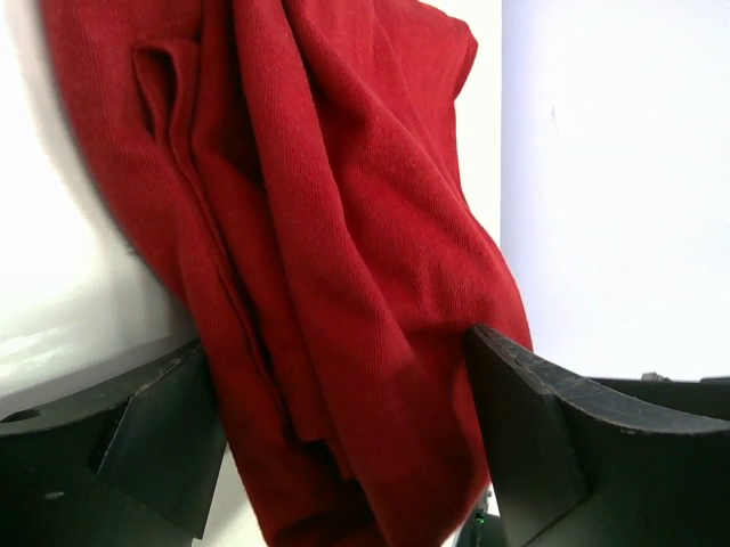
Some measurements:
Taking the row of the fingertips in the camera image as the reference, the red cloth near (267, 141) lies above it.
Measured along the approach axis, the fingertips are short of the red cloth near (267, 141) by 0.009 metres.
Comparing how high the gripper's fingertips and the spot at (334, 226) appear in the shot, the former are lower.
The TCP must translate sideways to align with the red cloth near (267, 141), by 0.018 metres to the left.
